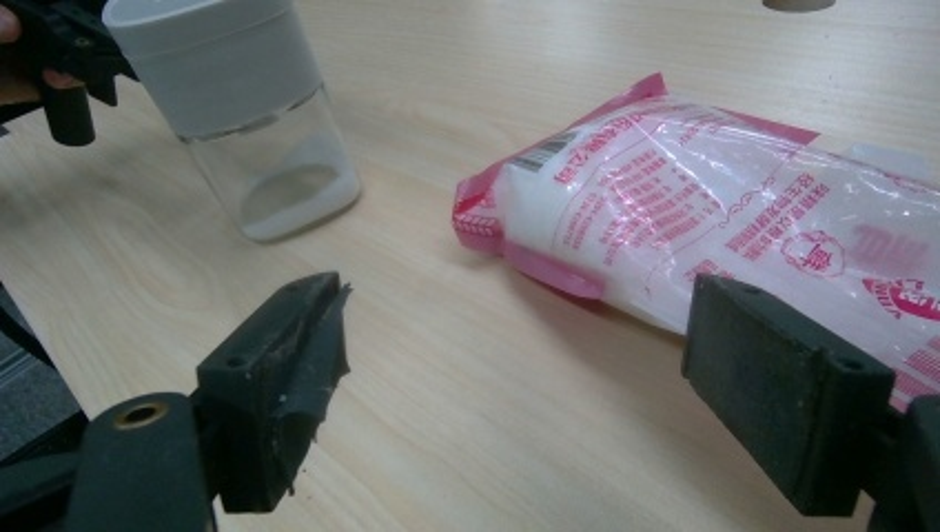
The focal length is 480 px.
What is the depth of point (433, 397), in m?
0.180
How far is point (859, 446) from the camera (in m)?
0.064
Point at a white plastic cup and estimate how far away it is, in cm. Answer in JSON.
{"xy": [216, 52], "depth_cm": 20.6}
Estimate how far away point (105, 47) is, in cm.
24.7
